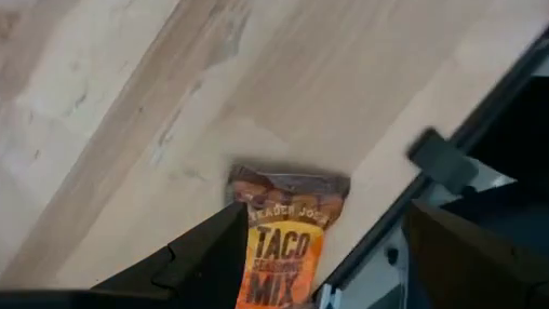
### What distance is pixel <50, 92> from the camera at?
About 17.8 centimetres.

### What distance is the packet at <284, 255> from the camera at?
About 22.8 centimetres.

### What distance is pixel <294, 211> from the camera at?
About 22.1 centimetres.

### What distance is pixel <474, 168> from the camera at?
About 24.8 centimetres.

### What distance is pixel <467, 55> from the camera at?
About 22.1 centimetres.

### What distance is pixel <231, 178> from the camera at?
About 21.9 centimetres.

